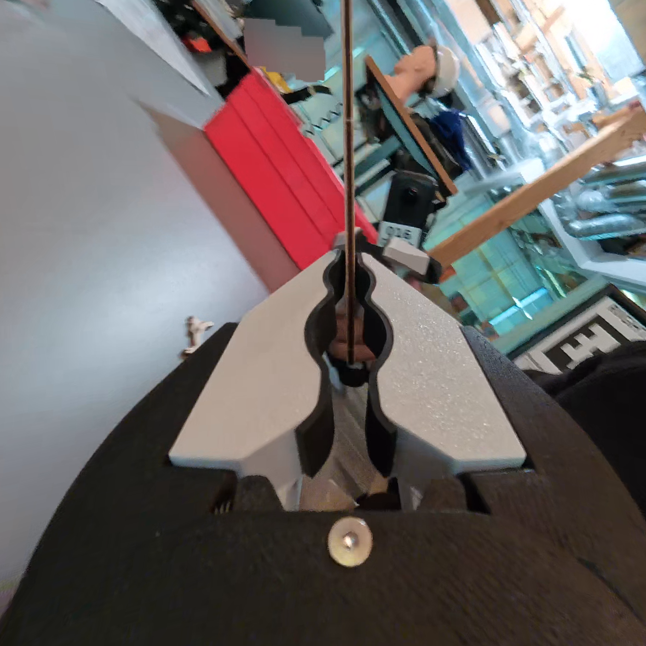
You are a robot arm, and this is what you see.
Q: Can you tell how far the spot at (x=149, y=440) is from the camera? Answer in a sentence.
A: Relative to the camera, the spot at (x=149, y=440) sits at a depth of 7.3 cm.
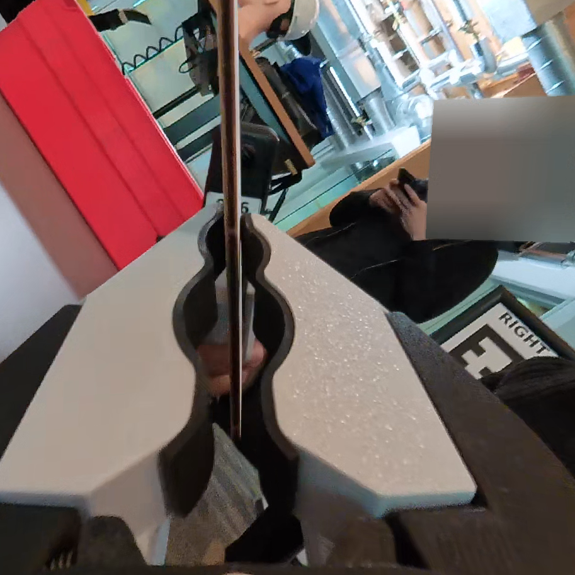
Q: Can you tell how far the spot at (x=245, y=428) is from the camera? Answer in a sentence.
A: Relative to the camera, the spot at (x=245, y=428) sits at a depth of 41.5 cm.
